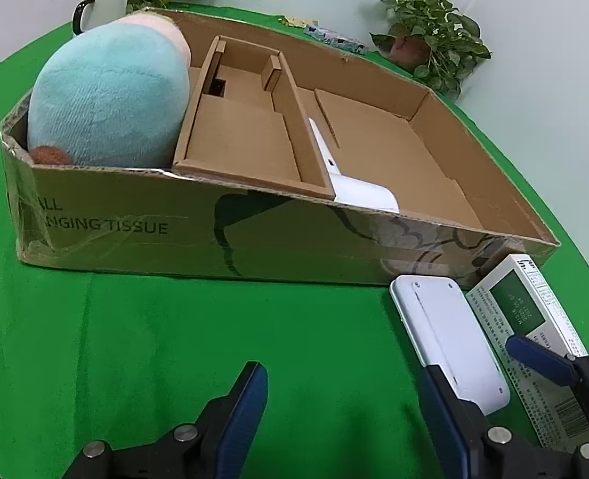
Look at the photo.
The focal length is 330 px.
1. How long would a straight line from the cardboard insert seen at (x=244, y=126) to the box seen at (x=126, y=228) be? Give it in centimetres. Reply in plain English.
Somewhere around 11.5 centimeters.
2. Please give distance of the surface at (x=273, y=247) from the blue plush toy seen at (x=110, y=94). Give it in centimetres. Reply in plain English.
About 11.6 centimeters, straight-line.
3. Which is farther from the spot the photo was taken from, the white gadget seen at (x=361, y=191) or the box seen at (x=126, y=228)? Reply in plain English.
The white gadget lies farther out.
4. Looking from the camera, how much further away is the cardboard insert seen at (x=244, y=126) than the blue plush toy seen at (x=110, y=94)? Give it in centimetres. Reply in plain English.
Close to 9.8 centimeters.
